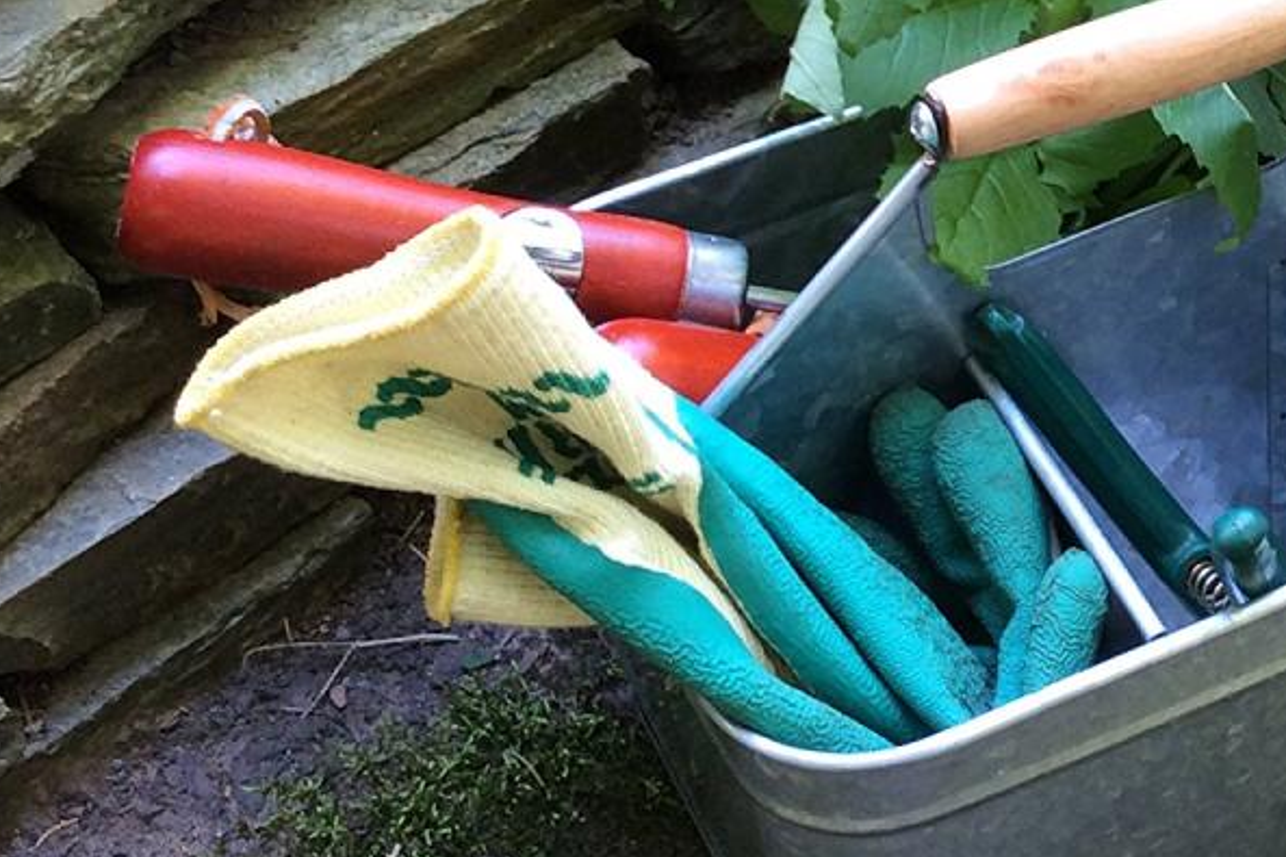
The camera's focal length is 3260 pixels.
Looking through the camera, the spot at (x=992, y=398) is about 74.6 cm away.
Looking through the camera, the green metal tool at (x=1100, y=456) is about 74.0 cm away.
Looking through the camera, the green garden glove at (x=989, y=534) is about 73.1 cm away.
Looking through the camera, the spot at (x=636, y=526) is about 66.3 cm away.
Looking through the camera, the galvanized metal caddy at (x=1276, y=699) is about 70.6 cm away.
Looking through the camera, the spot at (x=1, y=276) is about 79.1 cm away.
